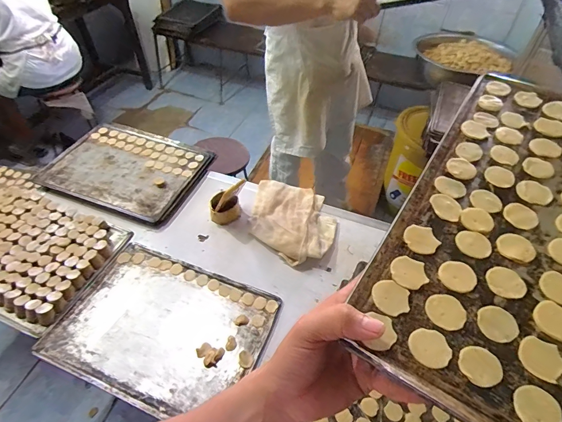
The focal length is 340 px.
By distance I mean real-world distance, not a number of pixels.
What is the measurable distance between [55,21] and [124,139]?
111.6 cm

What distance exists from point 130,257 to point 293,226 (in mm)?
439

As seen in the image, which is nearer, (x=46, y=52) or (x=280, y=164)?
(x=280, y=164)

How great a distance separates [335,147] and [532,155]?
1.080 metres

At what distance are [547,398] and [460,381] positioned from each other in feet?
0.195

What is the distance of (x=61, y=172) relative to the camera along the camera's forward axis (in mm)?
1098

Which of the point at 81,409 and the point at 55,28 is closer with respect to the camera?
the point at 81,409

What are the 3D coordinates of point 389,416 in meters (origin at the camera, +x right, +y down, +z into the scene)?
(0.197, 0.374, 0.626)

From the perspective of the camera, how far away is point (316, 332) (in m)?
0.265

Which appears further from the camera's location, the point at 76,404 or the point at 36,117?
the point at 36,117

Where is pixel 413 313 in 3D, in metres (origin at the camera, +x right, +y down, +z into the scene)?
(0.111, 0.086, 0.289)

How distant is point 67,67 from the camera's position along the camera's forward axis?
1875mm

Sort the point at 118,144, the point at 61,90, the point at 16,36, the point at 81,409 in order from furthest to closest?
1. the point at 61,90
2. the point at 16,36
3. the point at 81,409
4. the point at 118,144

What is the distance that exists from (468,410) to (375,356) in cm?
6.8

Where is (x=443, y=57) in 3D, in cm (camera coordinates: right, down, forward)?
(105.3, -100.1, 223.6)

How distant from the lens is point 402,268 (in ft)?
1.023

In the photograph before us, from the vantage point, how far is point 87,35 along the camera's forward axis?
235.7cm

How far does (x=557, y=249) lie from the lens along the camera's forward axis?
321 mm

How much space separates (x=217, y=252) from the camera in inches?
37.50

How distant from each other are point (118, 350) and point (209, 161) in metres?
0.622

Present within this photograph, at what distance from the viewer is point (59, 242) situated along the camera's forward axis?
90.0 centimetres

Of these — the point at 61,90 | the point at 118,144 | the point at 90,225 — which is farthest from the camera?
the point at 61,90

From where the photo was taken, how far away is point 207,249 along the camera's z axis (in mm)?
951
